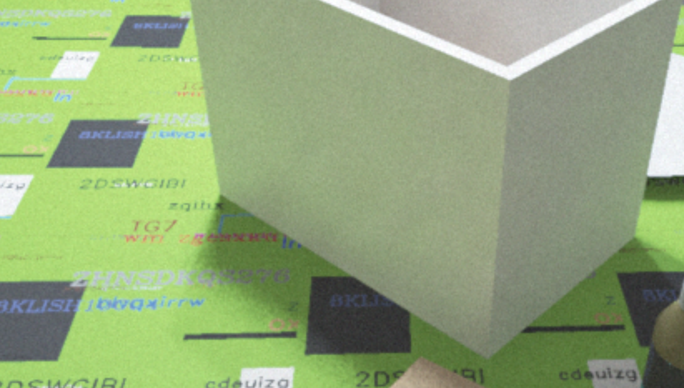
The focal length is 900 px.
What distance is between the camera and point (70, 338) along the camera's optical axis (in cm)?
66.5

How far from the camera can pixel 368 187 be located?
2.110 ft

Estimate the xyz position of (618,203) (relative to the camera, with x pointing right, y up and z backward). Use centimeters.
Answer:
(21.5, -0.7, -68.2)

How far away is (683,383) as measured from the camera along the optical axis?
0.521m

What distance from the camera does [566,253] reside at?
2.133ft

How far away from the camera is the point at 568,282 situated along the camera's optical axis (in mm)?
673

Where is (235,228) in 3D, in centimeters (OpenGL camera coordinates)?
(-8.6, -3.0, -76.6)

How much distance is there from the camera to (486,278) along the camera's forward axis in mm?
588

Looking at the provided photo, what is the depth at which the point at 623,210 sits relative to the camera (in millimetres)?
695

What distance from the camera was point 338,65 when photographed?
61.0 cm

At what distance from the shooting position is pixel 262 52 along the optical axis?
2.195 ft
